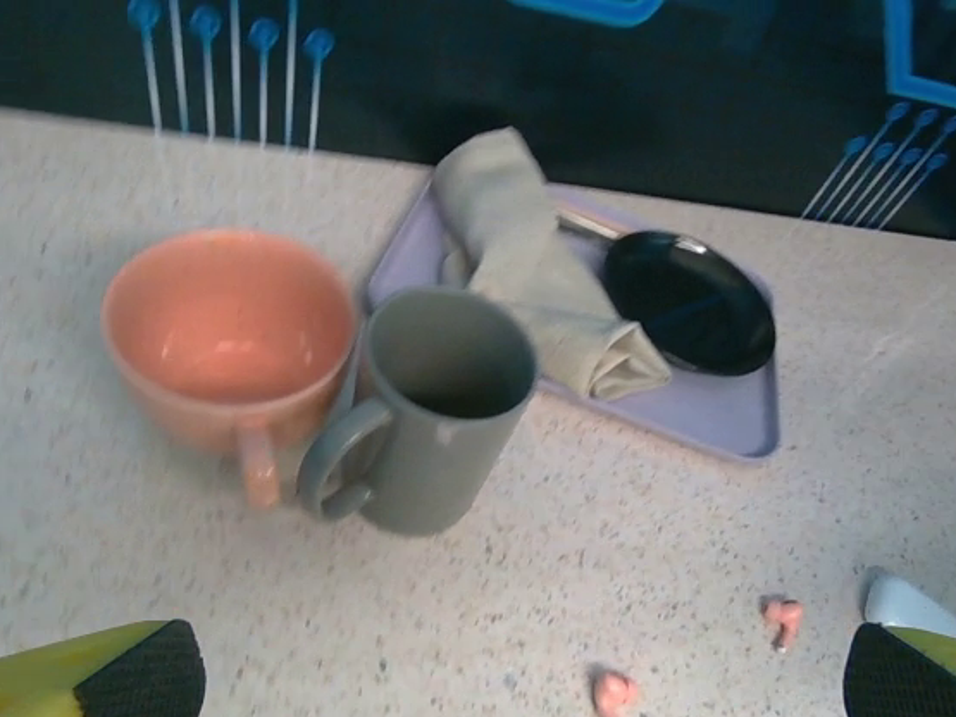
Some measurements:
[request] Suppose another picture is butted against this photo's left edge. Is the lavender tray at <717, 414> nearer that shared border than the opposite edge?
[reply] No.
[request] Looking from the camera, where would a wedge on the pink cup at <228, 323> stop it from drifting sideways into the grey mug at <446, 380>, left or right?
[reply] Right.
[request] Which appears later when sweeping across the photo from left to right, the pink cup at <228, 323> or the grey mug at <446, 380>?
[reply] The grey mug.
